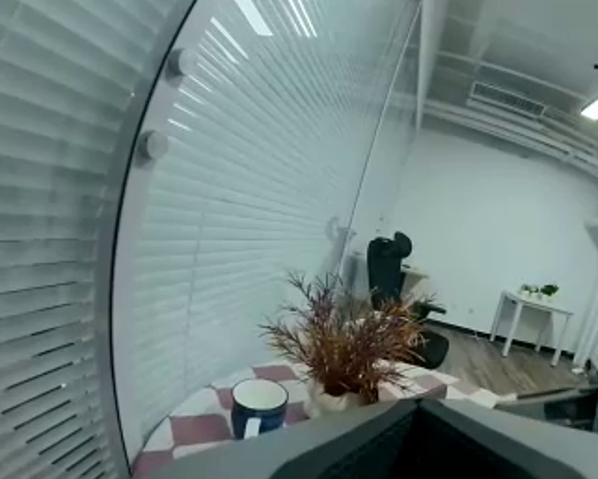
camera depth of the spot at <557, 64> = 74.7 inches.
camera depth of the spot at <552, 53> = 71.9 inches.
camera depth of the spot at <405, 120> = 82.8 inches.
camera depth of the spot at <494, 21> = 76.7 inches.
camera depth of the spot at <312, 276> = 42.1 inches.
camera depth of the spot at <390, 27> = 39.0 inches.
